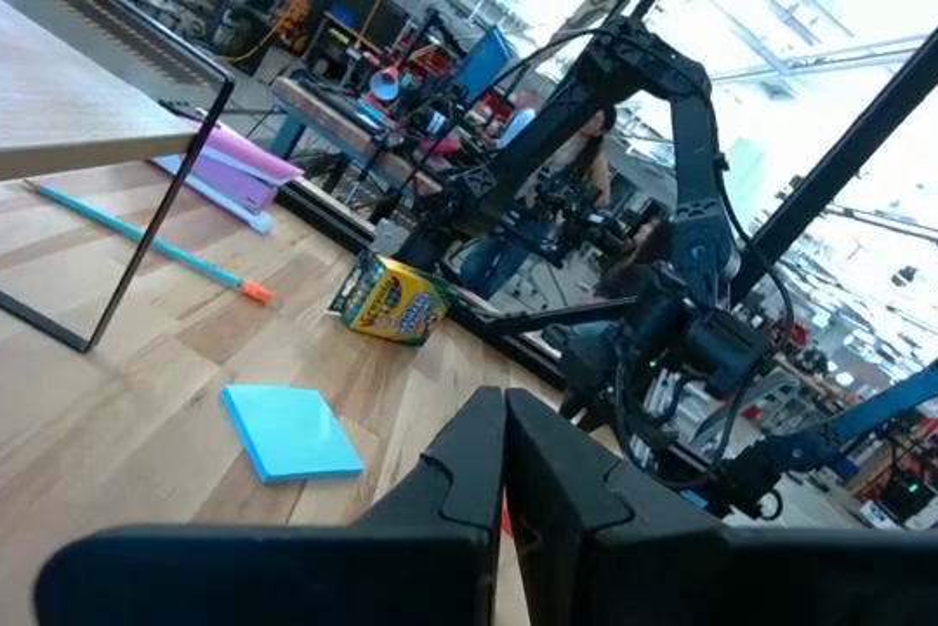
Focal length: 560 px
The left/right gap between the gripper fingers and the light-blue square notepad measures 5.0 inches left.
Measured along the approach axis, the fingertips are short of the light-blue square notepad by 9.1 inches.
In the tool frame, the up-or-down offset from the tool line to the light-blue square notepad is 5.3 inches down.
